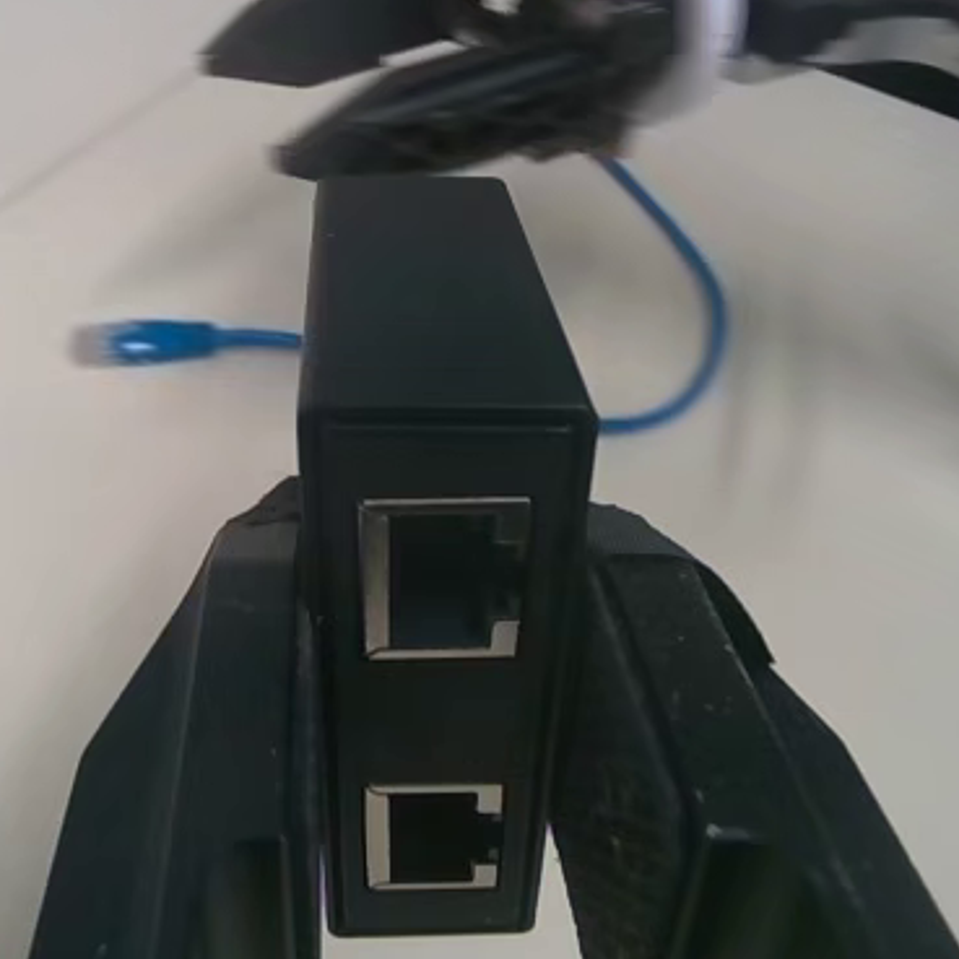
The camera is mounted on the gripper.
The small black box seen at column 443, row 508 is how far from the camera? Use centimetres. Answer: About 7 cm from the camera.
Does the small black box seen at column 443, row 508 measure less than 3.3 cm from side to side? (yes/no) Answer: yes
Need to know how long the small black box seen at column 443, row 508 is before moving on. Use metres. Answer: Around 0.07 m long.
